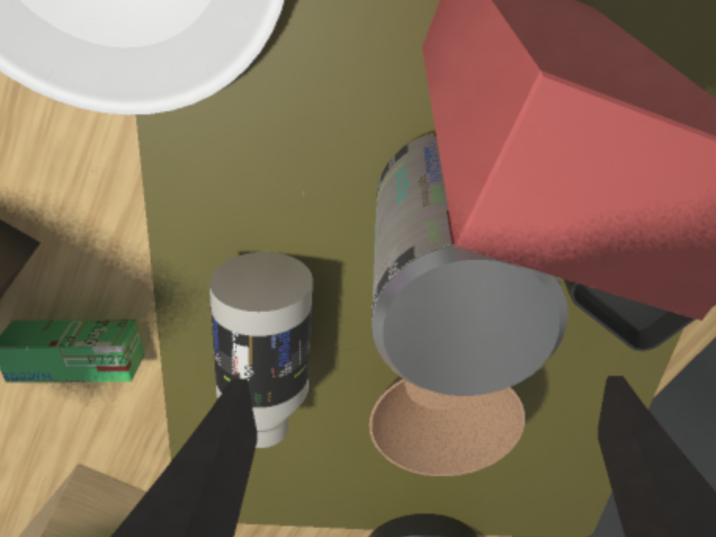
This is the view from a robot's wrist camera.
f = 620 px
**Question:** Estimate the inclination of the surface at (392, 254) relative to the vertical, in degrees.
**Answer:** 0 degrees

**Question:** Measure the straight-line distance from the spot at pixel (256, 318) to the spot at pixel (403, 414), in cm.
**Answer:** 13.8 cm

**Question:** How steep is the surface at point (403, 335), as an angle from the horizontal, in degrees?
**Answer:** 0 degrees

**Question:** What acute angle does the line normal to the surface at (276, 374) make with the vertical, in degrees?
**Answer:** 26 degrees

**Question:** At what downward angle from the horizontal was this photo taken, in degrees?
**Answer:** 55 degrees

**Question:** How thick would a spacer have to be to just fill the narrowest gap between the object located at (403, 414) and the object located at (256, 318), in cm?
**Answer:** 3.9 cm

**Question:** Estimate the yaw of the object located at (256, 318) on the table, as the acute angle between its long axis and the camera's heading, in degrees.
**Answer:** 0 degrees

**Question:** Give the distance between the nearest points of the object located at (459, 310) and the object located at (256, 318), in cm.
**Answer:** 4.4 cm

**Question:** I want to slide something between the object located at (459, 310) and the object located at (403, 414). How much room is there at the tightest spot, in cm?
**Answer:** 5.2 cm

